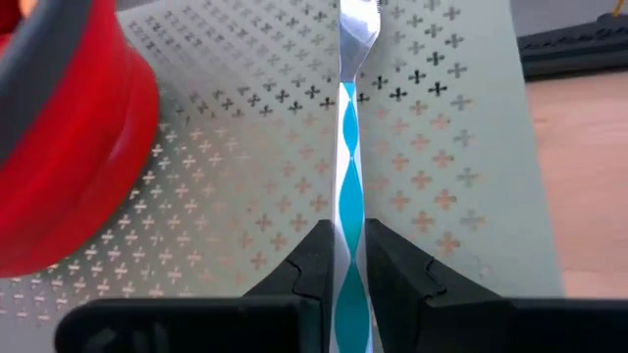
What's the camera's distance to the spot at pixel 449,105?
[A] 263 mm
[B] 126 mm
[B]
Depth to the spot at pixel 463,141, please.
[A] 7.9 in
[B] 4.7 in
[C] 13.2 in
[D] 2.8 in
[B]
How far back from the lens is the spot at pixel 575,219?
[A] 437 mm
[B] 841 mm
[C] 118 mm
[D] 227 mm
[D]
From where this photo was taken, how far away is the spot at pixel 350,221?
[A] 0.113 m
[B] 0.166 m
[A]
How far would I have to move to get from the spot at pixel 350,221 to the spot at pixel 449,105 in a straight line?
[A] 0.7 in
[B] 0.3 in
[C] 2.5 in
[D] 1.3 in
[C]
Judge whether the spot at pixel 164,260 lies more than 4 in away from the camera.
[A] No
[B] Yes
[B]
